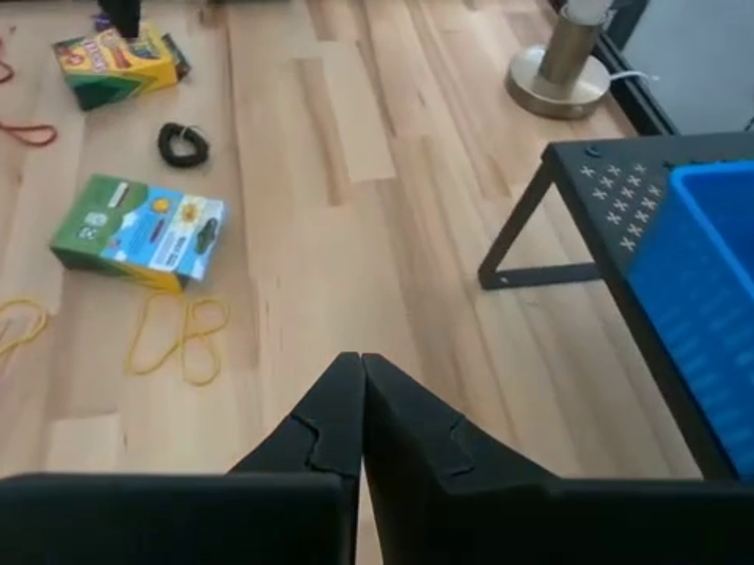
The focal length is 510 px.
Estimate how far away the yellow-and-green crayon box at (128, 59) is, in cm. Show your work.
True size ≈ 10.1 cm
Edge pixels: (65, 78), (171, 47)
Size in pixels = √((171 − 65)² + (78 − 47)²) = 110 px
Distance from the camera = focal length × true size / size in pixels = 510 × 10.1 / 110 = 46.8 cm
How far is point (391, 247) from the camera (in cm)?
40.7
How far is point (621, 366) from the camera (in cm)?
36.0
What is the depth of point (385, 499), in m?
0.082
